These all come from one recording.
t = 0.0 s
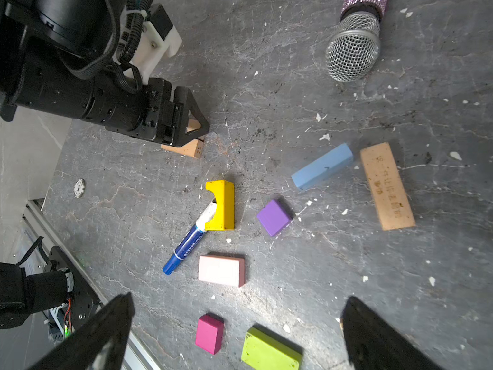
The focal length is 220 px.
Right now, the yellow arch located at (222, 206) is 0.17 m from the gripper tips.
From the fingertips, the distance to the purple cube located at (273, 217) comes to 0.16 m.
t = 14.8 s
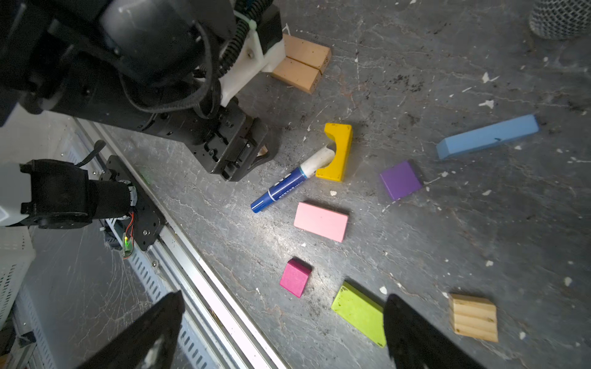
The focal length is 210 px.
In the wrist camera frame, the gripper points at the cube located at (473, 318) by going down.
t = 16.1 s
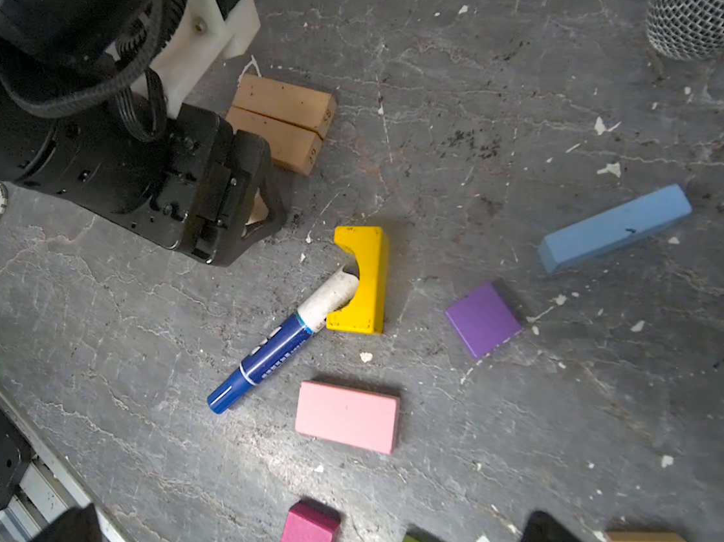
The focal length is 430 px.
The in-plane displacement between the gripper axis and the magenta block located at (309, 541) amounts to 0.00 m to the right and 0.15 m down.
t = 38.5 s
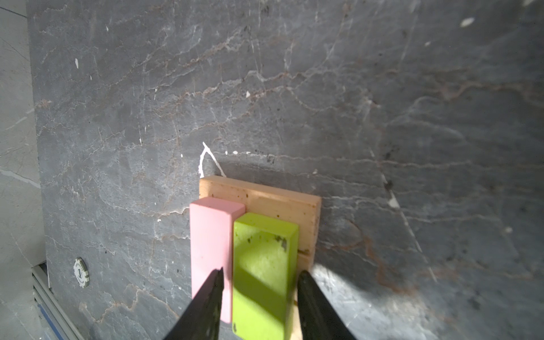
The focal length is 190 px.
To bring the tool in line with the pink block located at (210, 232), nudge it left.
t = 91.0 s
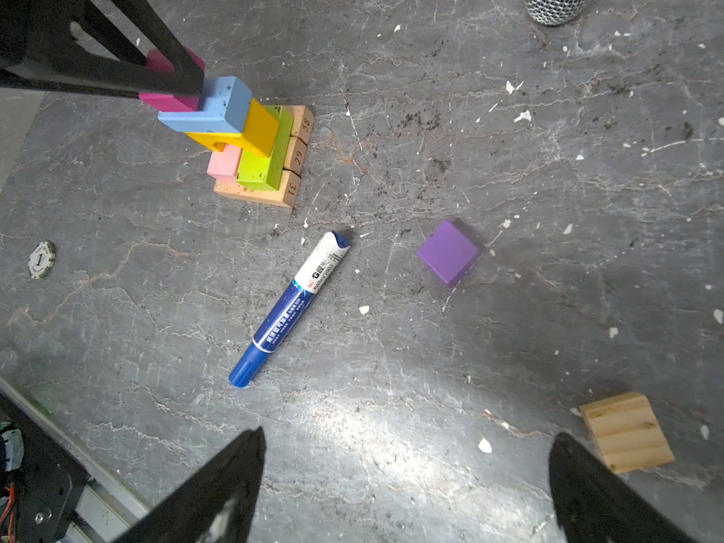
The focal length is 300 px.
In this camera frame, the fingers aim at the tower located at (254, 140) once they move up.
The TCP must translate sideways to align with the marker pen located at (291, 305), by 0.08 m to the left.
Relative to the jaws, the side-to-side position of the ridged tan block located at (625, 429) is 0.11 m to the right.
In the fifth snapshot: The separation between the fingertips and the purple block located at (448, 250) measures 0.12 m.
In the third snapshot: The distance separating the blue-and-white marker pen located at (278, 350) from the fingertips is 0.18 m.
